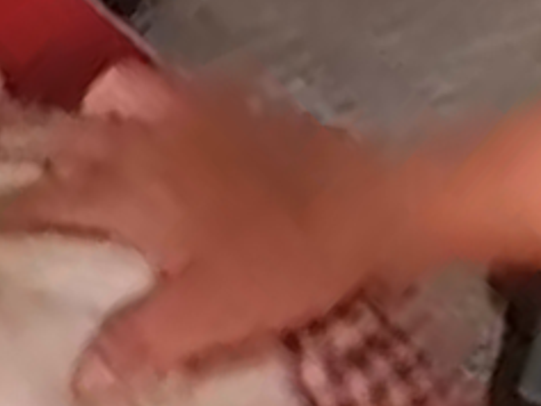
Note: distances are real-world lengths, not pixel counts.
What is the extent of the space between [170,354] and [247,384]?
0.093 feet

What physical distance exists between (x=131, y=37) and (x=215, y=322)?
13.9 cm

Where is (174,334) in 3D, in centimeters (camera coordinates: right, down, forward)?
(-2.9, 4.0, 51.7)

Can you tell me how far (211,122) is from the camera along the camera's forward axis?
51.0cm

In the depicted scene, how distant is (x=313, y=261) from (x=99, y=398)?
82 millimetres

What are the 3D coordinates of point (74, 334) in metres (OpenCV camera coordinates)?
(-0.060, 0.040, 0.518)

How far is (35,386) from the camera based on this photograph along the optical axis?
50.9cm

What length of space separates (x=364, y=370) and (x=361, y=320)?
0.01 metres

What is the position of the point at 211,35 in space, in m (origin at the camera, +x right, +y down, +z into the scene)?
(-0.058, -0.164, 1.655)

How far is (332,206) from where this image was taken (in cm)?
50.0

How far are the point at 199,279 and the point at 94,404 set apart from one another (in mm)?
54

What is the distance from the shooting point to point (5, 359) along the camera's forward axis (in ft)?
1.65

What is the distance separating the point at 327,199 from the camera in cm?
50.0

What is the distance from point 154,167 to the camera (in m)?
0.51

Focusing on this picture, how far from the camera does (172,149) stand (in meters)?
0.51

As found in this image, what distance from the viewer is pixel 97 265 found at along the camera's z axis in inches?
20.28

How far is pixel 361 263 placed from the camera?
502 mm
